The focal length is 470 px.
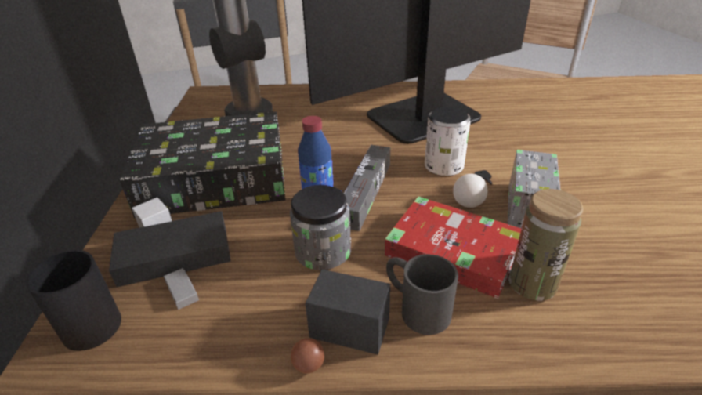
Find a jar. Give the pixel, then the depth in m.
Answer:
(320,226), 0.647 m

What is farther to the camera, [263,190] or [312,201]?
[263,190]

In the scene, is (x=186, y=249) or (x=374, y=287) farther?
(x=186, y=249)

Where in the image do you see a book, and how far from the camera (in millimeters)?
(457, 242), 692 millimeters

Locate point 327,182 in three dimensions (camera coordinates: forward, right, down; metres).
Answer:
(0.770, -0.038, -0.025)

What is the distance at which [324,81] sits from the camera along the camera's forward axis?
89.3 cm

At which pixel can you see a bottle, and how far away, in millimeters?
(314, 154), 731 millimeters

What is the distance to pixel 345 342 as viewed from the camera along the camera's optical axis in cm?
58.6

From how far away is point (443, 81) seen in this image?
100.8cm

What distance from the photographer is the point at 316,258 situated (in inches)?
26.71

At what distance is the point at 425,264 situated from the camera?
616mm

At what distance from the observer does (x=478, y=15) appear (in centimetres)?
99.6

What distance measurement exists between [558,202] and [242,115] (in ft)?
1.994

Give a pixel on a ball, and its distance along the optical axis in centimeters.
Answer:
(470,190), 77.3 centimeters

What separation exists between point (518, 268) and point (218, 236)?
0.432m

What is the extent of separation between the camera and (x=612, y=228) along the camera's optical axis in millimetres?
758

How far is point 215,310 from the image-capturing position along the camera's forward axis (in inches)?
25.36

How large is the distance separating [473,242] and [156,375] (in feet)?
1.494

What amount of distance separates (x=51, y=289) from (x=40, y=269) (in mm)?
35

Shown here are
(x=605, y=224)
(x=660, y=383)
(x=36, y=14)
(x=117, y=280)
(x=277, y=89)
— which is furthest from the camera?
(x=277, y=89)

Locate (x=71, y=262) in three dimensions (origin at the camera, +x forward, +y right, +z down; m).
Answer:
(0.600, -0.355, 0.082)
